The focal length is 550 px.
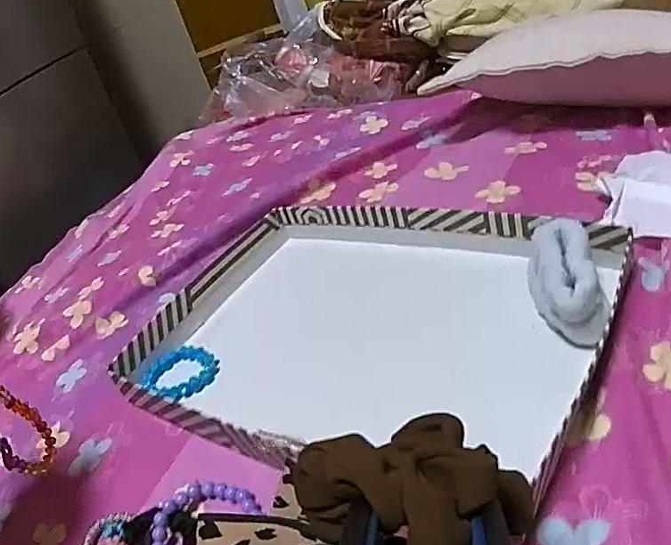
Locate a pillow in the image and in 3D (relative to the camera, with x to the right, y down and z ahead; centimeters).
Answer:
(620, 59), at (27.7, -23.3, 47.5)

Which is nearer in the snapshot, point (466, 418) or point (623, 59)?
point (466, 418)

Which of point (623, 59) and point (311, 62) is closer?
point (623, 59)

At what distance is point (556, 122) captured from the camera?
59.9cm

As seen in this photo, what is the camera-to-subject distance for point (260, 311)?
45.2 centimetres

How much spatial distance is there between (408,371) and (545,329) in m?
0.09

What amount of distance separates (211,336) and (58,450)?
0.17 meters

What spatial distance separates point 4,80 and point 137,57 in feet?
1.95

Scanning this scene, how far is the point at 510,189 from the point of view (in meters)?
0.50

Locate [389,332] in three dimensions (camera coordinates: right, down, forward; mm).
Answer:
(37, 41, 372)

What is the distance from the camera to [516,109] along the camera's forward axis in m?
0.66

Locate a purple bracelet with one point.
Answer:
(192, 508)

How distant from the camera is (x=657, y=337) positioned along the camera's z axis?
0.28 meters

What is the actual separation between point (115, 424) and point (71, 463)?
50mm

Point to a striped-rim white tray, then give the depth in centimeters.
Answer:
(406, 353), 34.9 centimeters

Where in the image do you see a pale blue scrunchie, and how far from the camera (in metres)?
[567,281], 0.295 metres

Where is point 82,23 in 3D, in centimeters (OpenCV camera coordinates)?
(-94.2, -94.2, 170.7)

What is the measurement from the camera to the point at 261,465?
0.31m

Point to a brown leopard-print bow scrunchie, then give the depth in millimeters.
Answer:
(415, 477), 113 millimeters

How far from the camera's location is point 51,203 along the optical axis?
4.641 ft

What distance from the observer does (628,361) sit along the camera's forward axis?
0.893ft

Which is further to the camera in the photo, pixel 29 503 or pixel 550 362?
pixel 29 503

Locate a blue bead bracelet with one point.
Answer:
(184, 372)
